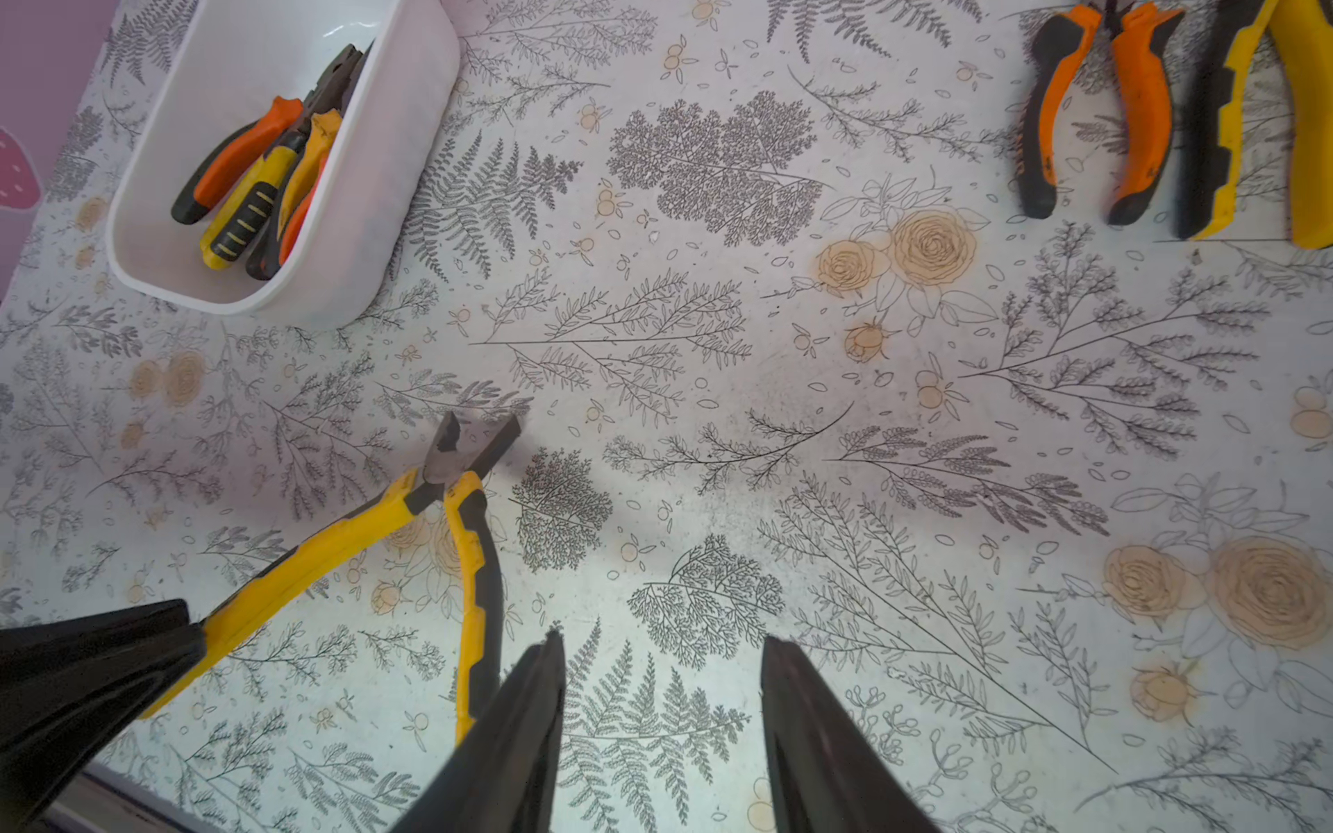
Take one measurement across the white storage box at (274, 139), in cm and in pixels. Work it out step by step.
Real size ≈ 16.9 cm
Opposite edges: (158, 96), (414, 192)
Size in the image = √((414 - 158)² + (192 - 96)²) = 273 px
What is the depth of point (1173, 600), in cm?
18.8
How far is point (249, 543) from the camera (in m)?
0.298
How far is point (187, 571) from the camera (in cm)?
30.6
